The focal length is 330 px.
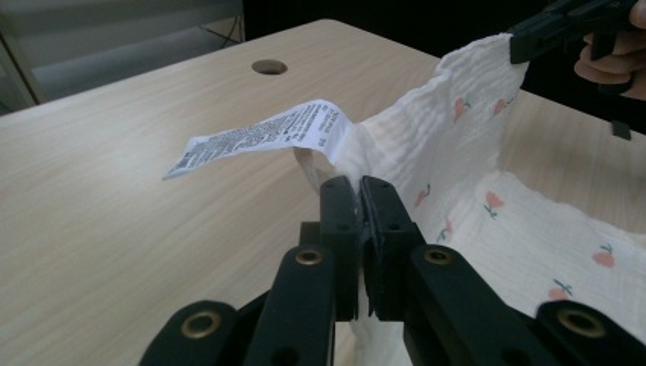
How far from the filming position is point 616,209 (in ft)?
1.074

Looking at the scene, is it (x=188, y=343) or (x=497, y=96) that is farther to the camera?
(x=497, y=96)

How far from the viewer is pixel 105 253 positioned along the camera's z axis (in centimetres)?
22.7

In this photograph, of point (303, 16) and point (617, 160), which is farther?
point (303, 16)

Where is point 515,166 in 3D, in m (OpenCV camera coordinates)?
(0.210, -0.018, 0.359)

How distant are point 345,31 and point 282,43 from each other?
0.454ft

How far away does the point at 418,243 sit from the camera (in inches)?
3.06

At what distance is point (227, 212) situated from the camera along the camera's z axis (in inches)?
10.48

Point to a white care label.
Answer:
[261, 138]

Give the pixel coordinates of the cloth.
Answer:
(427, 153)

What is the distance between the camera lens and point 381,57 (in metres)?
0.532

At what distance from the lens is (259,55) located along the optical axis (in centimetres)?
48.3

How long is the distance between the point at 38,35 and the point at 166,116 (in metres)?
1.232

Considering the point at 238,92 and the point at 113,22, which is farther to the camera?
the point at 113,22

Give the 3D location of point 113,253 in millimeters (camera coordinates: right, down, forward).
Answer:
(-145, 49, 228)

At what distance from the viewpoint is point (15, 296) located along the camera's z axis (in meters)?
0.200

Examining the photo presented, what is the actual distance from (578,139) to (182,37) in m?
2.105

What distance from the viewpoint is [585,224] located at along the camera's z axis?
0.999ft

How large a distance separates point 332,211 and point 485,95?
0.214 metres
